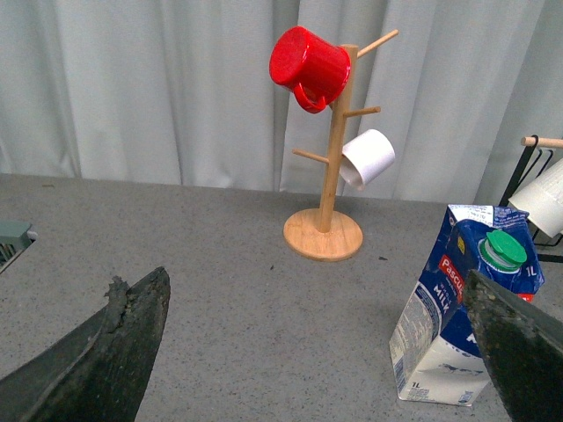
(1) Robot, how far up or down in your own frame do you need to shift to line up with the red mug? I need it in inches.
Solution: 0.8 inches up
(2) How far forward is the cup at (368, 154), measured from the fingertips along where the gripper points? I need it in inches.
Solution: 15.8 inches
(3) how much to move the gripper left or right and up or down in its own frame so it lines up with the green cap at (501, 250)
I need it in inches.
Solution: 6.1 inches to the right, then 3.2 inches down
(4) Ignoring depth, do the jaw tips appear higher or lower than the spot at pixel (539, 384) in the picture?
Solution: Higher
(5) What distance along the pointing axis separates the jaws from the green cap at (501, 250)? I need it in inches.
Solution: 5.2 inches
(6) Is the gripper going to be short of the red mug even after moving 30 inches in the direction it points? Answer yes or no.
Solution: No
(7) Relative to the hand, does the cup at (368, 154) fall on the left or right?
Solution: Right
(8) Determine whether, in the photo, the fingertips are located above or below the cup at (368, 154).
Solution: Below
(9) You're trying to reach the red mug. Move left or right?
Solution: Right
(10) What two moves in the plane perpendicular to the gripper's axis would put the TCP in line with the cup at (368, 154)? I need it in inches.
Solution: 4.6 inches to the right, then 4.1 inches down
